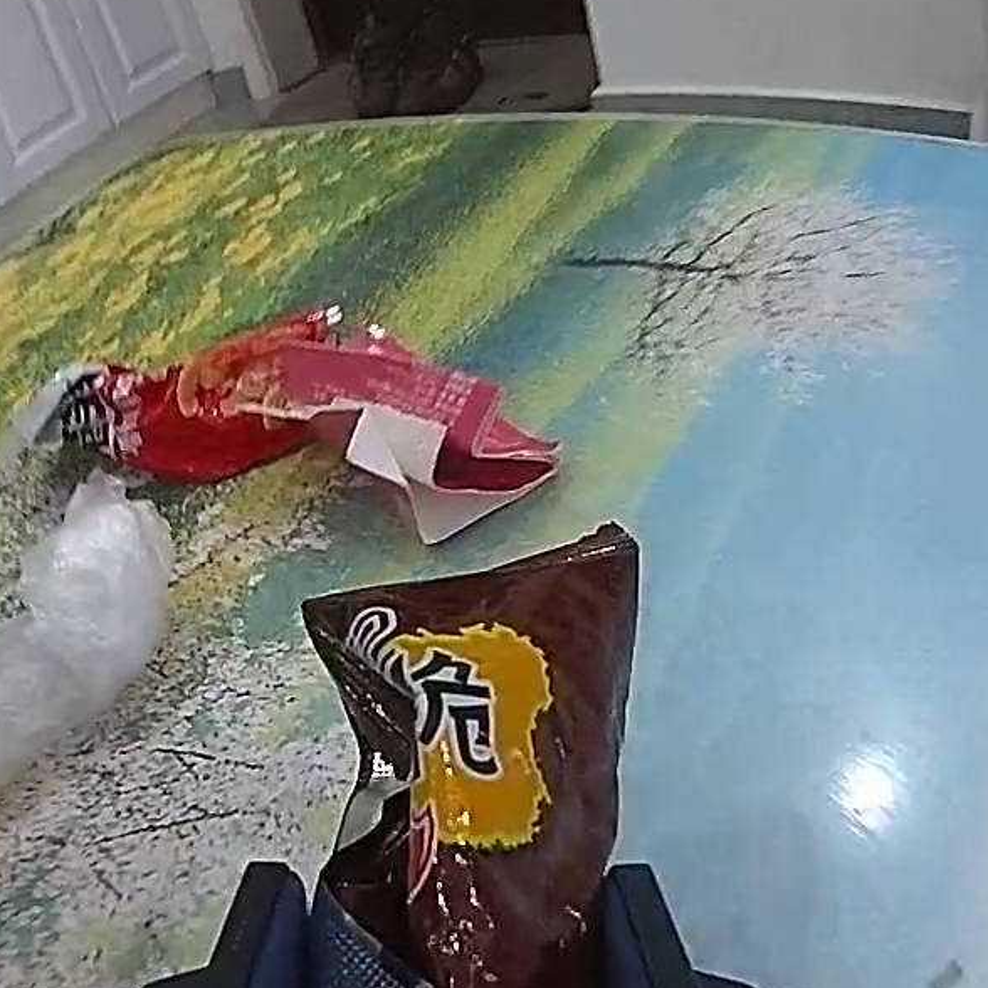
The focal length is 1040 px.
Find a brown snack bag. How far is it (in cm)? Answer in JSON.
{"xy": [459, 953], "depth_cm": 9.8}
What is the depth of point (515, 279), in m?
0.322
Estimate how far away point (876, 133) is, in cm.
34.4
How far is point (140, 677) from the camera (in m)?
0.237
